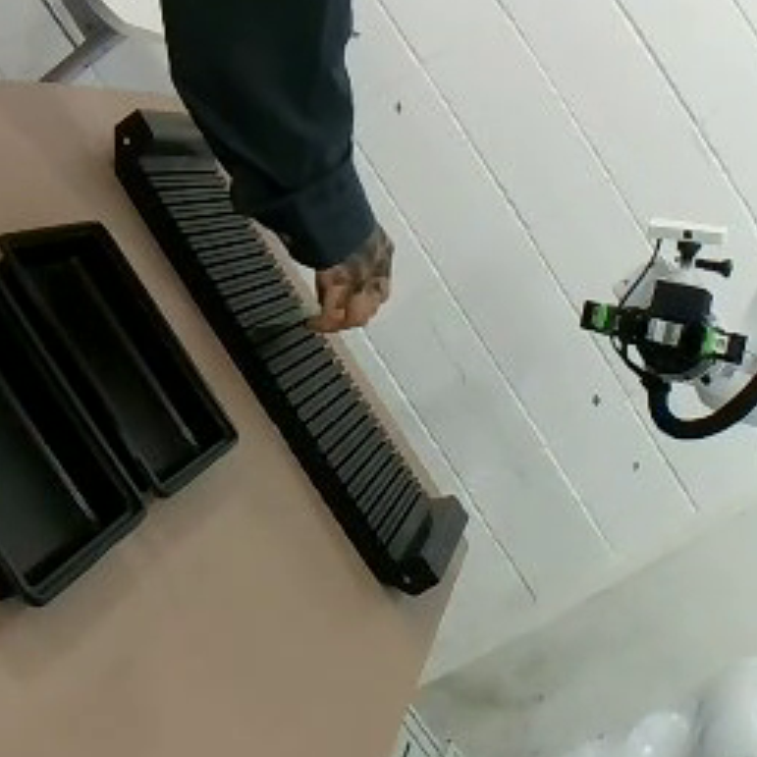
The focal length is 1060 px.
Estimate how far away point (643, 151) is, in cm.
189.2
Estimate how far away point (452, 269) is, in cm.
200.2
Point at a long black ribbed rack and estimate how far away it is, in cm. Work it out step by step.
Location: (405, 534)
Edges: (124, 124), (443, 577)
Size in pixels = √((443 - 124)² + (577 - 124)²) = 554 px
Physical size ≈ 47.2 cm
Depth = focal length × physical size / size in pixels = 1060 × 47.2 / 554 = 90.3 cm
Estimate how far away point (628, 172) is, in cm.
190.6
